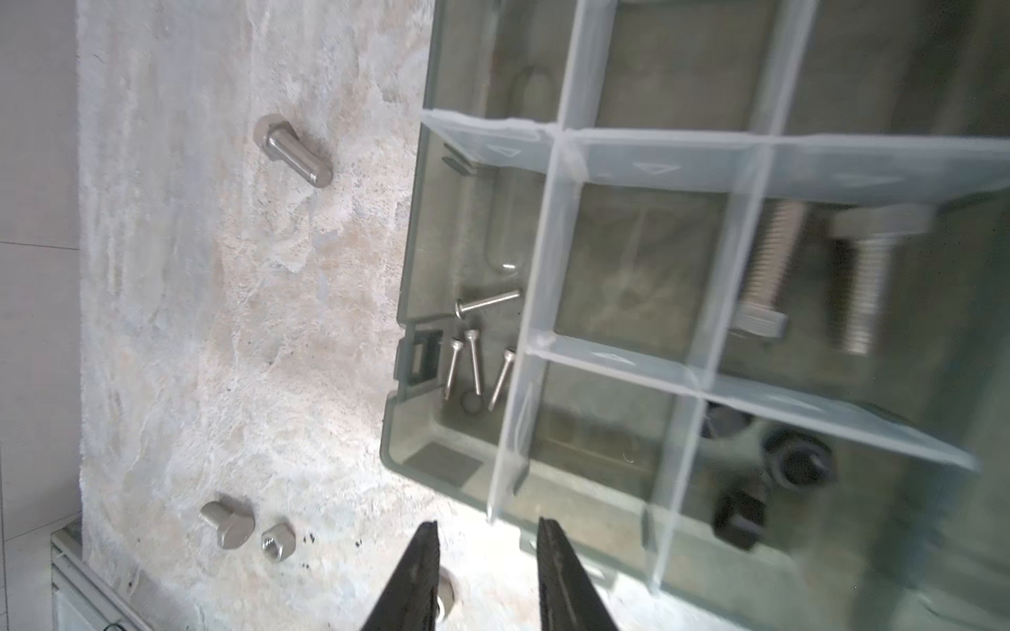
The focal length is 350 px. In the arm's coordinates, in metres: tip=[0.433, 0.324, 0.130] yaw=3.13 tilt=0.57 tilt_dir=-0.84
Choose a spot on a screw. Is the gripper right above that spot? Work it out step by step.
Screw: pixel (513, 294)
Going straight down, the gripper lands at: (563, 425)
Error right in the image: about -0.027 m
Error up in the image: about 0.067 m
Image right, in the arm's axes = (cos(yaw), sin(yaw)) = (cos(3.13), sin(3.13)) = (-1.000, 0.012)
Image up, in the arm's axes = (-sin(yaw), cos(yaw)) = (-0.012, -1.000)
Move = error right * image right + error up * image up = -0.027 * (-1.000, 0.012) + 0.067 * (-0.012, -1.000) = (0.026, -0.067) m
New position = tip + move = (0.433, 0.324) + (0.026, -0.067) = (0.459, 0.257) m
Distance to move = sqrt(0.026^2 + (-0.067)^2) = 0.072 m
Lined up (within 0.02 m)? 0.072 >= 0.02, so no
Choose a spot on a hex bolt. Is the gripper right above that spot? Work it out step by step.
Hex bolt: pixel (233, 524)
Going straight down, the gripper lands at: (563, 425)
Error right in the image: about -0.270 m
Error up in the image: about -0.104 m
Image right, in the arm's axes = (cos(yaw), sin(yaw)) = (cos(3.13), sin(3.13)) = (-1.000, 0.012)
Image up, in the arm's axes = (-sin(yaw), cos(yaw)) = (-0.012, -1.000)
Move = error right * image right + error up * image up = -0.270 * (-1.000, 0.012) + (-0.104) * (-0.012, -1.000) = (0.271, 0.101) m
New position = tip + move = (0.433, 0.324) + (0.271, 0.101) = (0.704, 0.425) m
Distance to move = sqrt(0.271^2 + 0.101^2) = 0.289 m
Lined up (within 0.02 m)? 0.289 >= 0.02, so no
